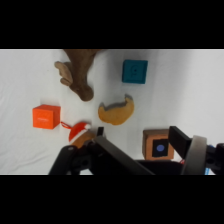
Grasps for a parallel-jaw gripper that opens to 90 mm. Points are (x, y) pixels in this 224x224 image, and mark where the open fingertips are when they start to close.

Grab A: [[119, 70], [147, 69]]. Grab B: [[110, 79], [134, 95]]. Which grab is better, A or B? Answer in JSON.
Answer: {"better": "A", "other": "slips"}

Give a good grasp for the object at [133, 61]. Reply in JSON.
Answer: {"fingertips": [[119, 72], [147, 73]]}

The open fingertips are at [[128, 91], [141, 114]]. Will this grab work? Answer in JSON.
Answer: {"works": false, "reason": "slips"}

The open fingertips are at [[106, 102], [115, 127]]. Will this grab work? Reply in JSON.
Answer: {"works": true}

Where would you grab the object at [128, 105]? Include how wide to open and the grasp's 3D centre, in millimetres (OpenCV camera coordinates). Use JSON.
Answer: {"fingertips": [[113, 102], [122, 124]], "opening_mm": 75, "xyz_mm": [17, 2, 373]}

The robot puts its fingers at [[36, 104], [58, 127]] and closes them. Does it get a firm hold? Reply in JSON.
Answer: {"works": true}

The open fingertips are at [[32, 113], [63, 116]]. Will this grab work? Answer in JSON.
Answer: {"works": true}

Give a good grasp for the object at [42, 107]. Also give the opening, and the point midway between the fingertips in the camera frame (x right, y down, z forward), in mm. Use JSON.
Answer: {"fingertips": [[36, 105], [60, 126]], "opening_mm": 89, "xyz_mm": [-189, 7, 358]}

